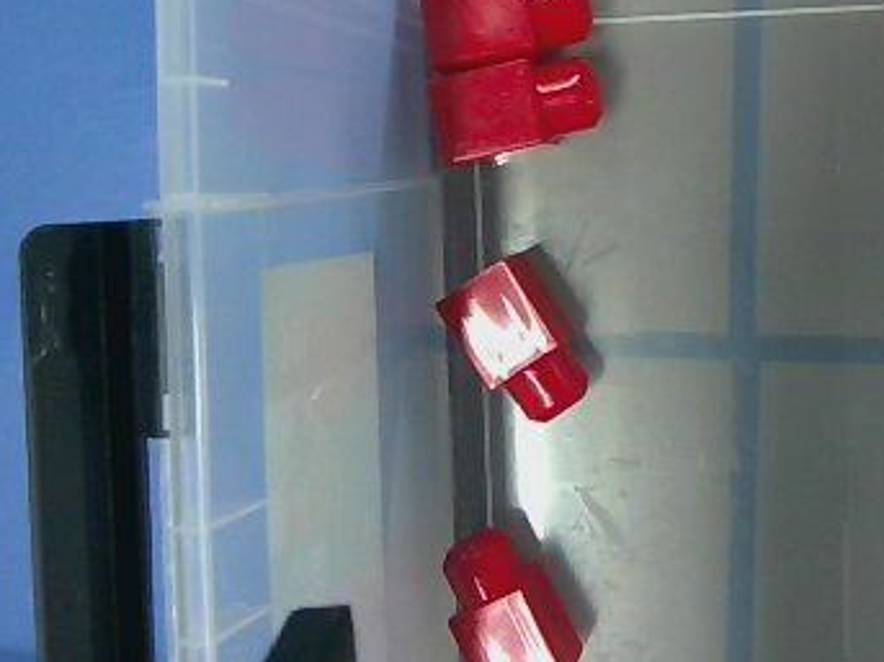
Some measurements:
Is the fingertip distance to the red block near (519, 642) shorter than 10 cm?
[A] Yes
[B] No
B

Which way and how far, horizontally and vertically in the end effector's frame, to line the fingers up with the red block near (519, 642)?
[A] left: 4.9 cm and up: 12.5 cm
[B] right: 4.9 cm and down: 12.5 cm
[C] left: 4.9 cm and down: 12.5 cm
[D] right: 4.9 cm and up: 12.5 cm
C

